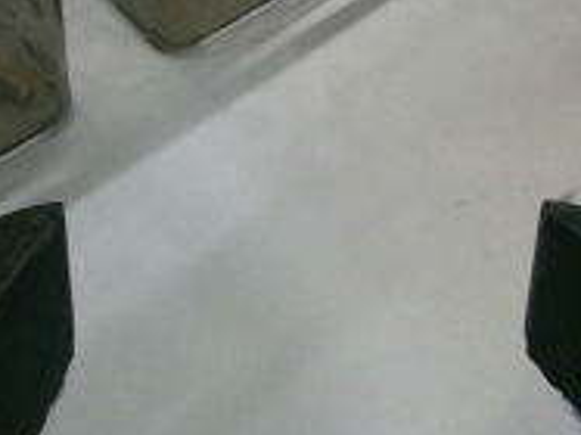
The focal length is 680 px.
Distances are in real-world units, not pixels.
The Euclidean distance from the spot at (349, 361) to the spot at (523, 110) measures 11.5 centimetres.
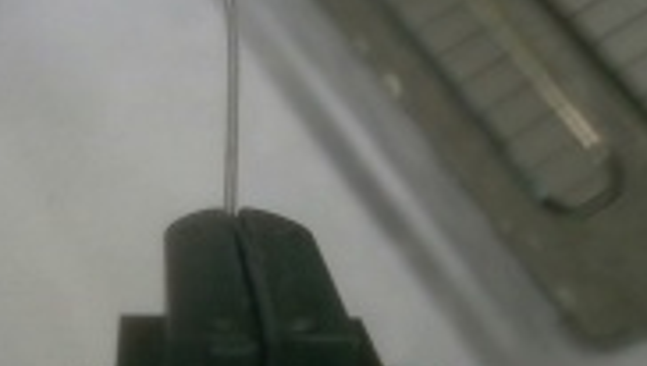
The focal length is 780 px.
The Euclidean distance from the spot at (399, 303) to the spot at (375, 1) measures 7.8 centimetres.
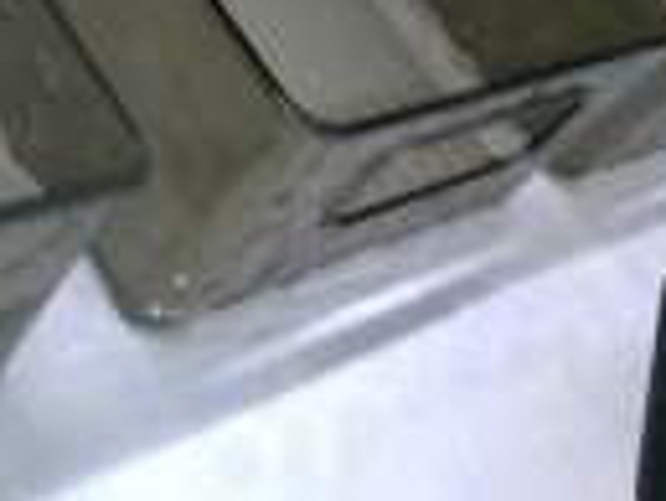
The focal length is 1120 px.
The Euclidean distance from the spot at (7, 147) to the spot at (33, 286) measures 3.1 centimetres.
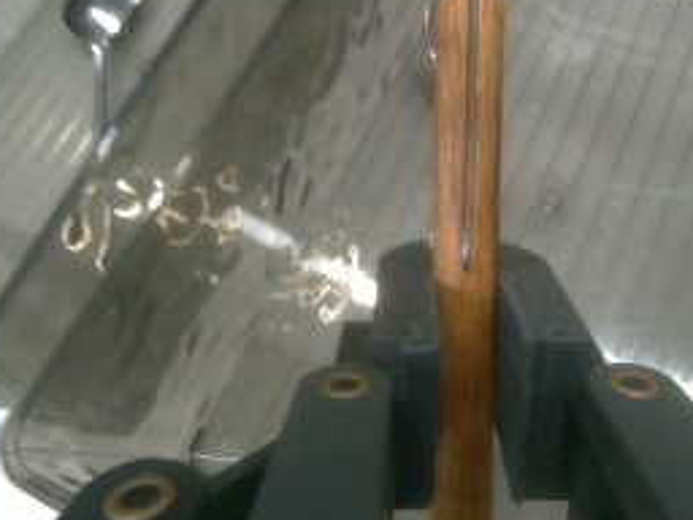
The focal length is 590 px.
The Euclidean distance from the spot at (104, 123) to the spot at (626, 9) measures 21.5 centimetres.
